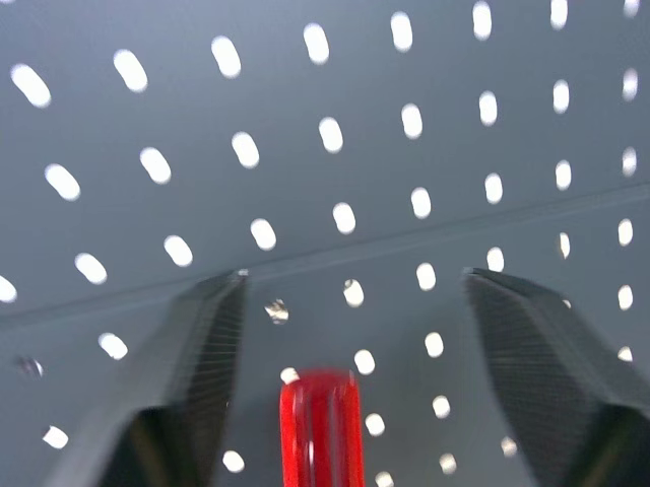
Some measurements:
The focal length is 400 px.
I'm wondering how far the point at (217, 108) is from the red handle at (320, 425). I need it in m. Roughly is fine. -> Just about 0.09 metres.
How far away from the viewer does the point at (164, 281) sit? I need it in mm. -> 113 millimetres.
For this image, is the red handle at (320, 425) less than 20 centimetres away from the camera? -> yep
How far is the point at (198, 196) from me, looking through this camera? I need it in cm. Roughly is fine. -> Looks like 11 centimetres.
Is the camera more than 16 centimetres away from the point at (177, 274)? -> nope
